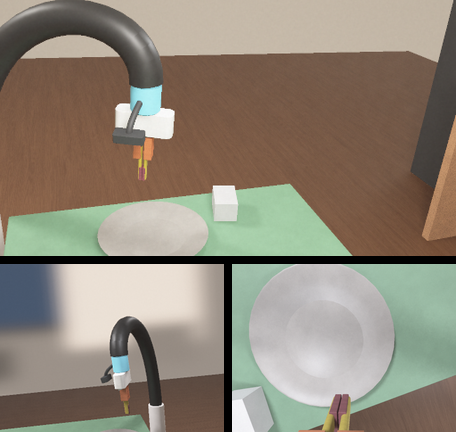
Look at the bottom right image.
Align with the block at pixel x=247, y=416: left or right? Left.
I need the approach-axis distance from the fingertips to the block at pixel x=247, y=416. Around 7.2 centimeters to go.
